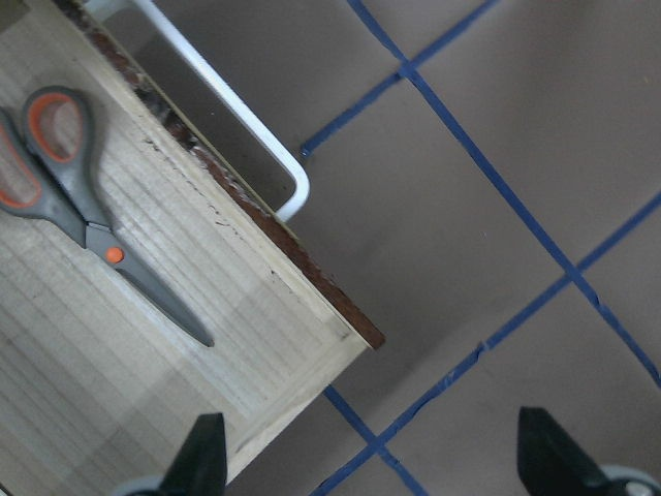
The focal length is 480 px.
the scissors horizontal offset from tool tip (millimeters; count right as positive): -188
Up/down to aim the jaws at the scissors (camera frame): up
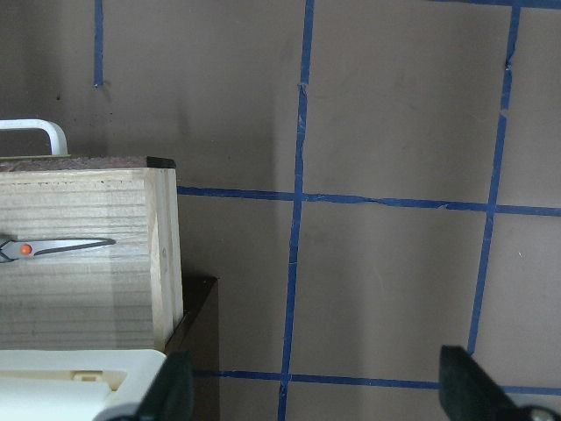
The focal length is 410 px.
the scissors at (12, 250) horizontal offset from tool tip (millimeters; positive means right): -272
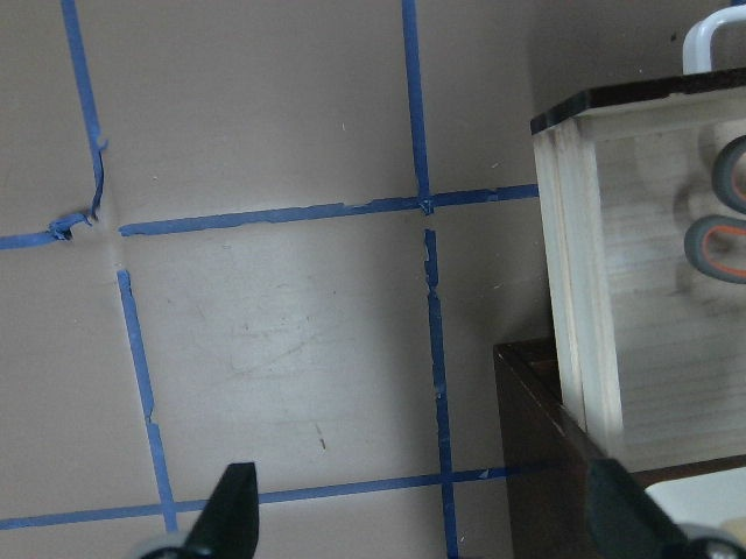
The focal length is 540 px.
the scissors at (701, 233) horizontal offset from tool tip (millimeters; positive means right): 172
